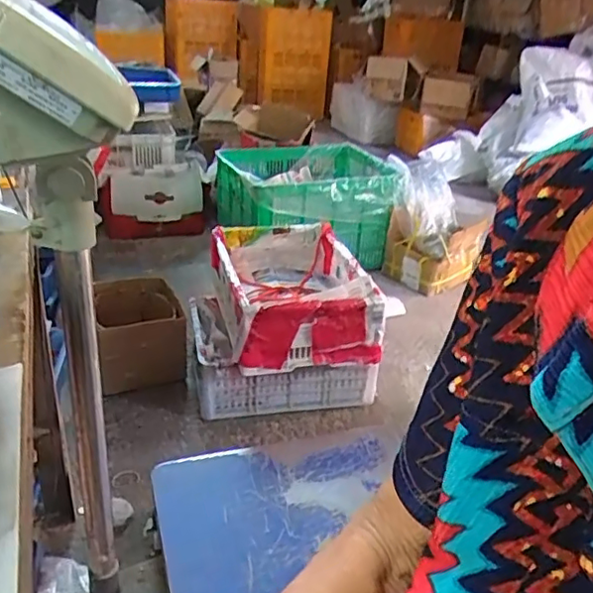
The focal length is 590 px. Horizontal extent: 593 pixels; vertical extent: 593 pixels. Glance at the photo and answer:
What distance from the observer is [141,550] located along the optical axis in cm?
115.5

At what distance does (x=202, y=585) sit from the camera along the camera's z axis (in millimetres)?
931

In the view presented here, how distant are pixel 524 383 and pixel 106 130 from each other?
427 millimetres

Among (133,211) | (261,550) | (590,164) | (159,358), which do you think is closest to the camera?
(590,164)

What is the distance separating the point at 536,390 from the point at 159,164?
2.502m

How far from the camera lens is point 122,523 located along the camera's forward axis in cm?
118.8

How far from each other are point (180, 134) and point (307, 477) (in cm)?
200.6

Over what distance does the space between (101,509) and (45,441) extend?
0.261 m

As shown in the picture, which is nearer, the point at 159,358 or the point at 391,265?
the point at 159,358

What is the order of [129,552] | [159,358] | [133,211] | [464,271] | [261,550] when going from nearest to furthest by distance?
[261,550], [129,552], [159,358], [464,271], [133,211]

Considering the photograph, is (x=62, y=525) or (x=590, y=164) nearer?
(x=590, y=164)

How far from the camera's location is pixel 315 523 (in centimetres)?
104.2

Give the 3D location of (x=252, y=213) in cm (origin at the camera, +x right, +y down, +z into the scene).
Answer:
(-14.6, -27.4, 195.7)

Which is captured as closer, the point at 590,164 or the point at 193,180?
the point at 590,164

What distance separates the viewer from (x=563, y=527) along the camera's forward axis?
0.222m

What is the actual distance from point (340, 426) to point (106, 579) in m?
0.679

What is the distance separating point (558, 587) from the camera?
21.9 centimetres

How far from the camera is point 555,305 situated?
0.215 m

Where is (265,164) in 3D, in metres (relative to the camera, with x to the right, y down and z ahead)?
(-0.118, -0.500, 2.236)

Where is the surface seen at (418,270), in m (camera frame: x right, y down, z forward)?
(0.439, -0.094, 2.120)

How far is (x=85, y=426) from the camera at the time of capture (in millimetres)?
810

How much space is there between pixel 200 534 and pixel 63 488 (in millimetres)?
323

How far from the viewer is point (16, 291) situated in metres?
0.604
